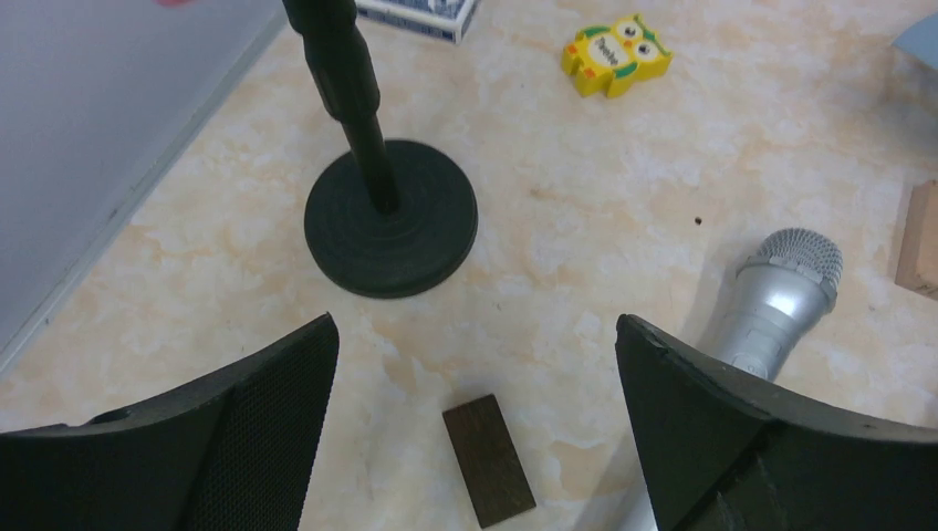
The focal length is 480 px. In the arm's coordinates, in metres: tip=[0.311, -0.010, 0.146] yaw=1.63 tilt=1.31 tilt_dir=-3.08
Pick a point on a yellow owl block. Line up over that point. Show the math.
Yellow owl block: pixel (616, 55)
Spot straight below the gripper: (474, 395)
Gap right in the image ≈ 0.099 m
Gap up in the image ≈ 0.234 m
Image right, in the arm's axes = (cos(yaw), sin(yaw)) = (cos(1.63), sin(1.63)) = (-0.059, 0.998)
Image up, in the arm's axes = (-sin(yaw), cos(yaw)) = (-0.998, -0.059)
Move = gap right * image right + gap up * image up = 0.099 * (-0.059, 0.998) + 0.234 * (-0.998, -0.059) = (-0.239, 0.085) m
Goal = tip + move = (0.311, -0.010) + (-0.239, 0.085) = (0.072, 0.075) m
Length of the move = sqrt((-0.239)^2 + 0.085^2) = 0.254 m
Lined up before moving (within 0.02 m)? 0.254 >= 0.02, so no
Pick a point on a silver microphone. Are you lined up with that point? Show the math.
Silver microphone: pixel (783, 299)
Spot straight below the gripper: (474, 395)
Gap right in the image ≈ 0.159 m
Gap up in the image ≈ 0.044 m
Image right, in the arm's axes = (cos(yaw), sin(yaw)) = (cos(1.63), sin(1.63)) = (-0.059, 0.998)
Image up, in the arm's axes = (-sin(yaw), cos(yaw)) = (-0.998, -0.059)
Move = gap right * image right + gap up * image up = 0.159 * (-0.059, 0.998) + 0.044 * (-0.998, -0.059) = (-0.053, 0.156) m
Goal = tip + move = (0.311, -0.010) + (-0.053, 0.156) = (0.258, 0.146) m
Length of the move = sqrt((-0.053)^2 + 0.156^2) = 0.165 m
Lined up (within 0.02 m)? 0.165 >= 0.02, so no
